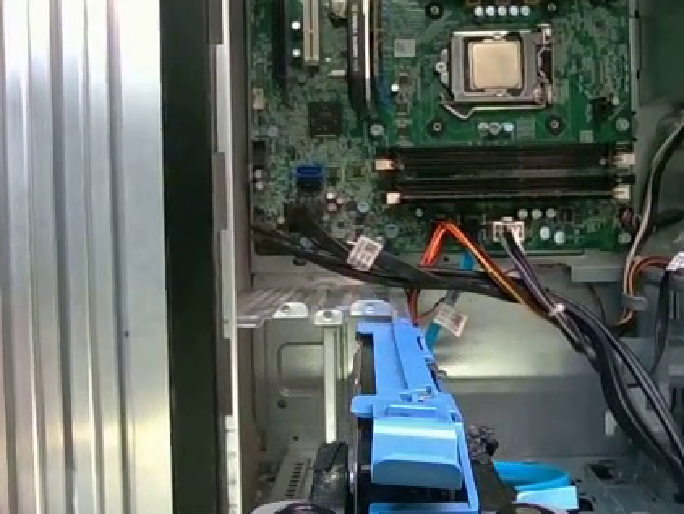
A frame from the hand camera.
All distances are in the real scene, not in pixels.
### Give me the direct distance from pixel (222, 111) to pixel (456, 154).
Around 18.3 centimeters.

### Estimate the distance between the camera and pixel (117, 164).
Around 43.4 centimeters.

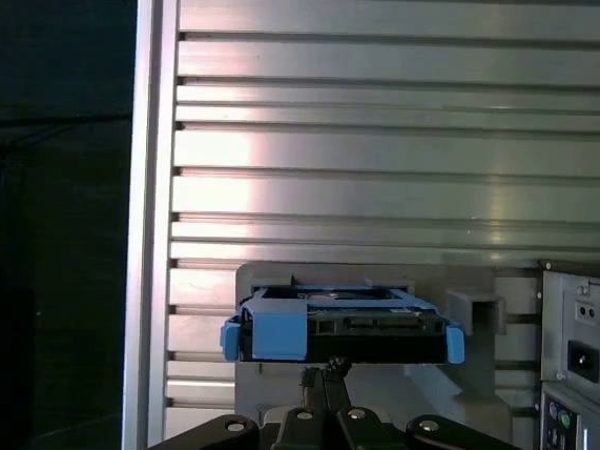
### Give me the direct distance from pixel (487, 354) to pixel (219, 374).
Around 22.7 centimeters.

### Estimate the distance between the camera and pixel (487, 409).
Around 21.0 centimeters.

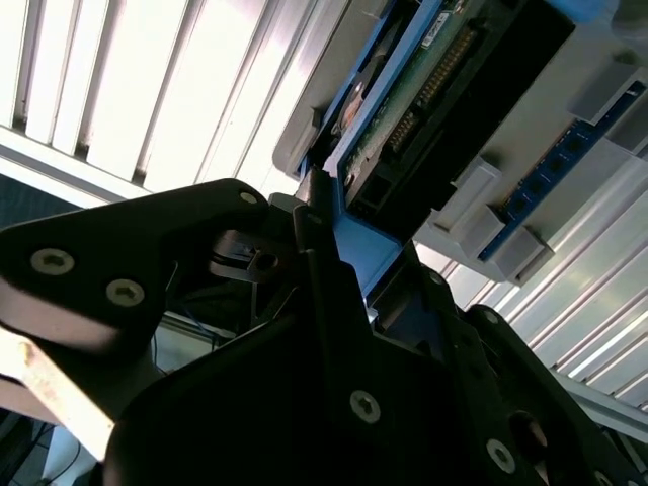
### Give me the direct distance from pixel (630, 402) to pixel (569, 220).
Around 24.3 centimeters.

### Estimate the distance between the camera and pixel (123, 27).
Around 23.1 centimeters.

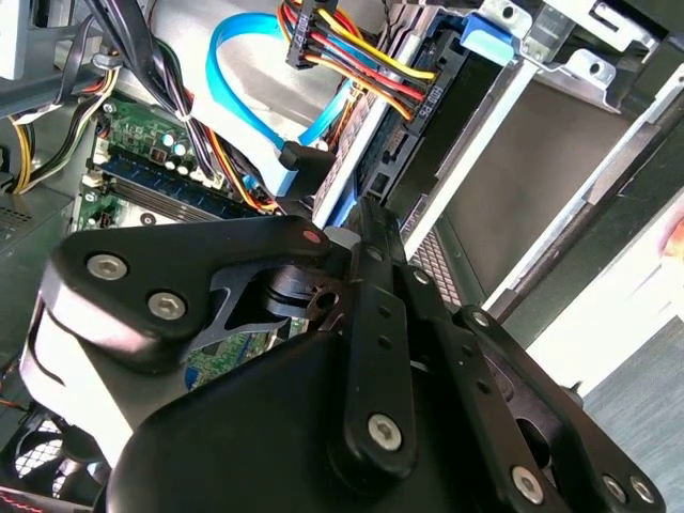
### Give me the direct distance from pixel (369, 439) to pixel (324, 450).
Around 0.8 centimeters.

### Estimate the distance between the camera and pixel (342, 245).
Around 12.8 centimeters.

